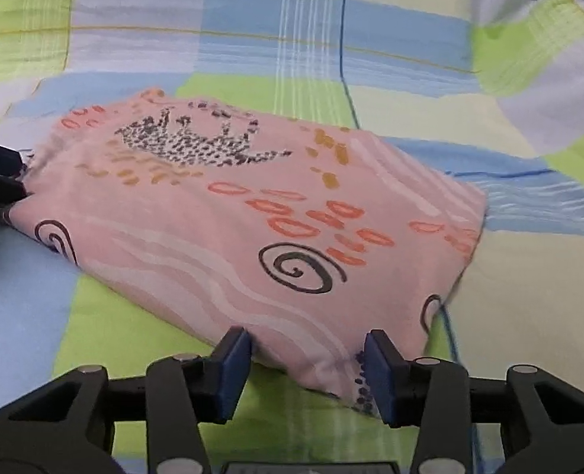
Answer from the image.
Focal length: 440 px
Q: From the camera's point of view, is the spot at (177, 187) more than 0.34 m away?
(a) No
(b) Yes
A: (a)
